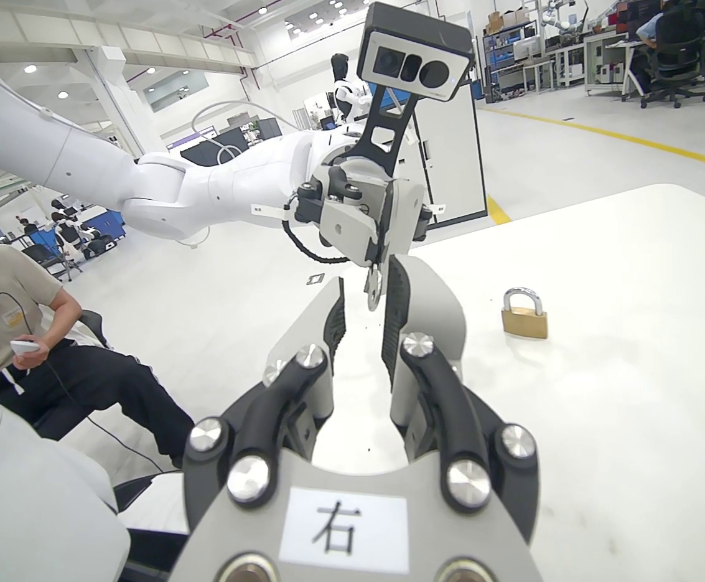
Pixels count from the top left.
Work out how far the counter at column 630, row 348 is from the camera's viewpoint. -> 27.6 cm
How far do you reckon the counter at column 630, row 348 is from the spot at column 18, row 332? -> 153.3 cm
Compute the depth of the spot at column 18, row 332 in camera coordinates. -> 90.5 cm
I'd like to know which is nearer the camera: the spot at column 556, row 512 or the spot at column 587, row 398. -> The spot at column 556, row 512
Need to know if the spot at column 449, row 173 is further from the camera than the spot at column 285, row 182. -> Yes
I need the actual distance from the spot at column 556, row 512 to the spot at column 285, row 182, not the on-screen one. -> 38.9 cm
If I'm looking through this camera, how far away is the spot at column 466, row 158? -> 193.8 cm
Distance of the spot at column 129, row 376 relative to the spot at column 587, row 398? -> 132.4 cm
